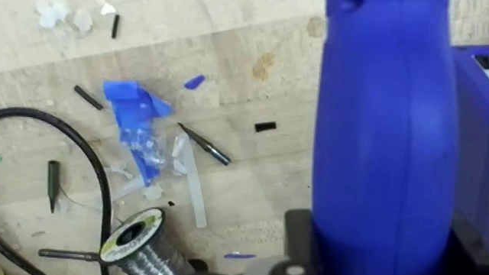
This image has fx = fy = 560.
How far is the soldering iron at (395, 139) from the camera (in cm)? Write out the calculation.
Real span: about 3.6 cm
Endpoints: (315, 134), (457, 144)
Apparent span = sqrt((457 - 315)^2 + (144 - 134)^2) = 142 px
Distance from the camera = focal length * real span / apparent span = 560 * 3.6 / 142 = 14.2 cm
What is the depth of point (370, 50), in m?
0.138
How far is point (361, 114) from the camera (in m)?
0.137
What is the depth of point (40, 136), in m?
0.372
